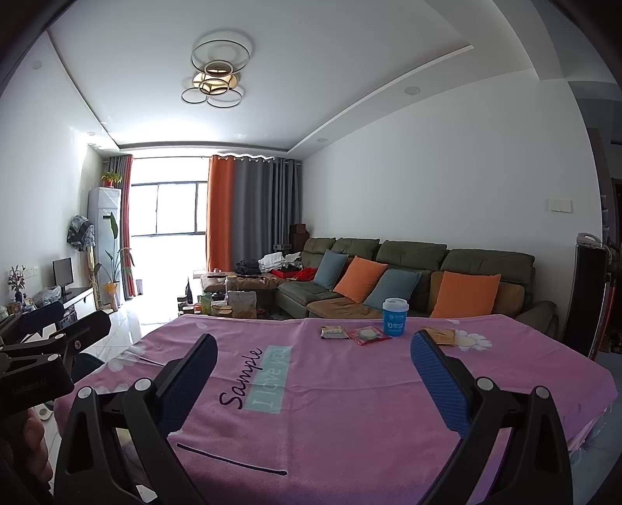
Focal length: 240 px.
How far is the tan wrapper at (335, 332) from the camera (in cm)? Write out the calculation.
True size: about 5.5 cm
Edges: (320, 332), (346, 332)
Size in the image = 346 - 320 = 26 px
Depth = focal length * true size / size in the image = 240 * 5.5 / 26 = 50.8 cm
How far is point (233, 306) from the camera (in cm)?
124.5
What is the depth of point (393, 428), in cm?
21.7
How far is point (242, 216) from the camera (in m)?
3.722
